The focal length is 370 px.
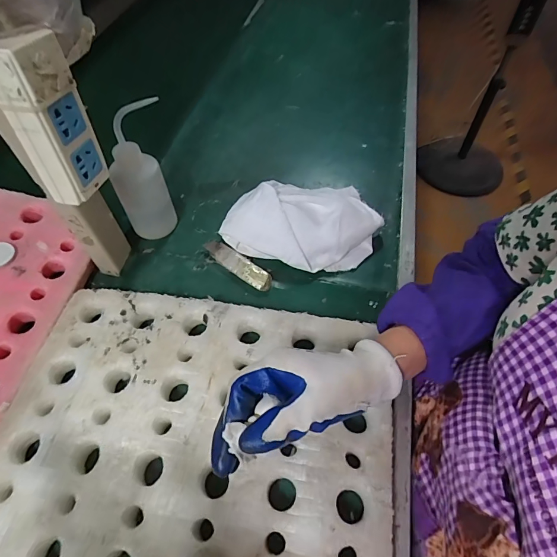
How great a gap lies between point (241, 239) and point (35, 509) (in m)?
0.339

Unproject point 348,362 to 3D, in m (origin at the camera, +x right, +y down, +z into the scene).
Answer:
(0.057, 0.067, 0.304)

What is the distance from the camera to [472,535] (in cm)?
29.4

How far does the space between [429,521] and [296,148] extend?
55.9 cm

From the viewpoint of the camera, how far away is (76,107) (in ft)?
1.030

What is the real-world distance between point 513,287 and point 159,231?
43.3 cm

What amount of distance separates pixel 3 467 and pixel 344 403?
1.021 ft

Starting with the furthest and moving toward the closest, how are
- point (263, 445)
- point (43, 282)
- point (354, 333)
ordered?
point (43, 282)
point (354, 333)
point (263, 445)

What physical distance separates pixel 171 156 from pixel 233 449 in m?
0.482

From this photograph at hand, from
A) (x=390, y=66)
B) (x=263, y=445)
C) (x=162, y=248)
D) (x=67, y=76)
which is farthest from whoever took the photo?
(x=390, y=66)

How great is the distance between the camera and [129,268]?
0.504m

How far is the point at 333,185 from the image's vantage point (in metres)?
0.603

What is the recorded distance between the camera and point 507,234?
0.336m

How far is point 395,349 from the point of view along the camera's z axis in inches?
12.70

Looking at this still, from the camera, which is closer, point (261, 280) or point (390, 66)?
point (261, 280)

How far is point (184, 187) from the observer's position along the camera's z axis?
0.582 m

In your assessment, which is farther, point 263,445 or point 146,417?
point 146,417

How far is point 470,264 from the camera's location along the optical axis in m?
0.369

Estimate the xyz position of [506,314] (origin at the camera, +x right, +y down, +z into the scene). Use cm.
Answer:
(18.3, 2.9, 29.5)

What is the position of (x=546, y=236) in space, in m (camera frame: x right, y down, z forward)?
(0.218, -0.034, 0.295)

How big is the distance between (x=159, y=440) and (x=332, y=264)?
0.938ft

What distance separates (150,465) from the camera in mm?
372

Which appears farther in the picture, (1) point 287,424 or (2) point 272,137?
(2) point 272,137
